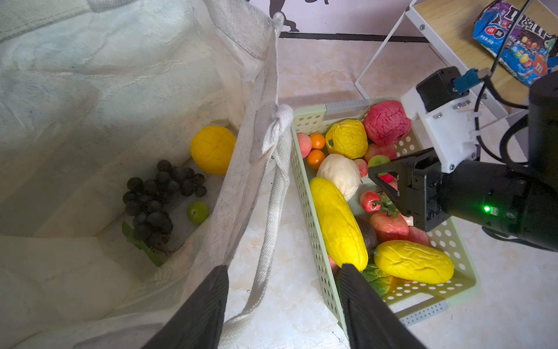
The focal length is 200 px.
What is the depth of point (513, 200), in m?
0.16
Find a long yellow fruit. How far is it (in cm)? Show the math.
Location: (343, 240)
Edge pixels: (320, 229), (355, 219)
Apparent span = sqrt((355 - 320)^2 + (229 - 219)^2) = 36 px
Real span: about 4.5 cm
Depth = focal length * real span / apparent span = 200 * 4.5 / 36 = 25.0 cm
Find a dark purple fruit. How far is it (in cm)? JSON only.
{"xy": [134, 184], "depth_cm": 26.5}
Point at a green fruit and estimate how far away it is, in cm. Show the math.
Location: (198, 210)
Edge pixels: (190, 204), (205, 219)
Apparent span = sqrt((205 - 190)^2 + (219 - 204)^2) = 21 px
Real span: about 3.0 cm
Depth = focal length * real span / apparent span = 200 * 3.0 / 21 = 28.6 cm
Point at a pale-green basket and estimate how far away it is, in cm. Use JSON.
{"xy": [314, 119], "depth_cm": 32.7}
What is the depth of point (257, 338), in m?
0.28
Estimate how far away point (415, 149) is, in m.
0.33
